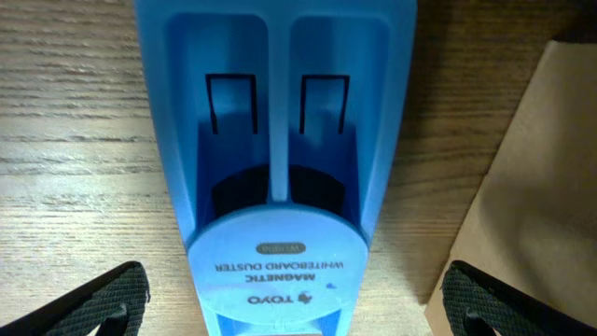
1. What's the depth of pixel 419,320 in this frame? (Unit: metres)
I'd estimate 0.17 metres.
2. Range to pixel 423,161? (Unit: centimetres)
It's roughly 10 centimetres from the lens.
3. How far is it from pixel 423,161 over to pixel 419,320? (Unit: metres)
Looks like 0.11 metres.
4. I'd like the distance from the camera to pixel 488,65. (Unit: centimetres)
I'd estimate 9 centimetres.
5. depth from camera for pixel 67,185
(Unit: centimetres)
About 10 centimetres from the camera.
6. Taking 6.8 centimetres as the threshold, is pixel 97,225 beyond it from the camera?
yep
